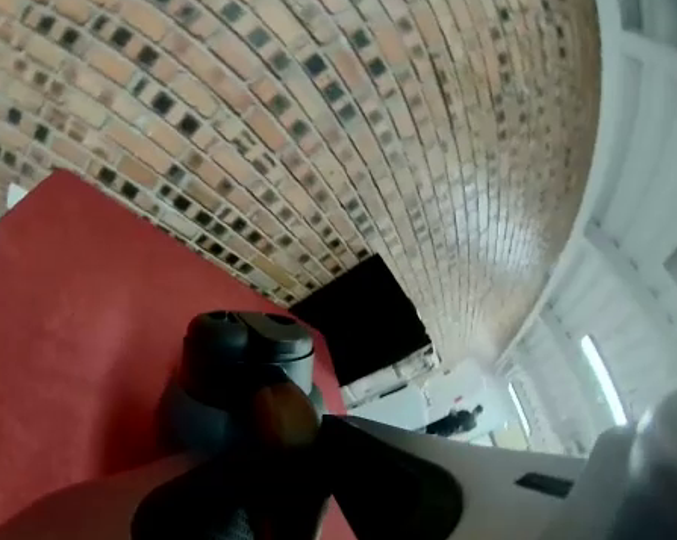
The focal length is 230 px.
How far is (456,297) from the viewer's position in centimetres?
150.9

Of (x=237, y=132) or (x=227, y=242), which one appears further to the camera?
(x=227, y=242)

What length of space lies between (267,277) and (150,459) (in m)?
0.734

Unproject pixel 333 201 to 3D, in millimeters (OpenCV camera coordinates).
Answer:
(-11, -214, 720)

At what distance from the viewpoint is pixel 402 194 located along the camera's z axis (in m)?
0.785

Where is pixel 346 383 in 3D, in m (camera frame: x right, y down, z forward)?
(0.034, 0.365, 0.689)

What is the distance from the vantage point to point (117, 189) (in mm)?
426

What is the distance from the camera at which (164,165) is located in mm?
454

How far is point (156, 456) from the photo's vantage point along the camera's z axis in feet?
0.451

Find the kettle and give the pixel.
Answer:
(246, 366)

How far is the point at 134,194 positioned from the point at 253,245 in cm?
39.2

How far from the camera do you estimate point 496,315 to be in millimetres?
2140

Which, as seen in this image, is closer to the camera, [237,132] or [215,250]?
[237,132]

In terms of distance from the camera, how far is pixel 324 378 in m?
0.598

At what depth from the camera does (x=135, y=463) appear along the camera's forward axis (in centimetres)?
11.4

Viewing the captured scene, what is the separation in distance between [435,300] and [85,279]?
157.2 cm

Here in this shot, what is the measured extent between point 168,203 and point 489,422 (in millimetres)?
6676

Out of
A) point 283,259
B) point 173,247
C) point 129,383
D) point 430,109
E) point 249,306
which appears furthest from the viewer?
point 283,259
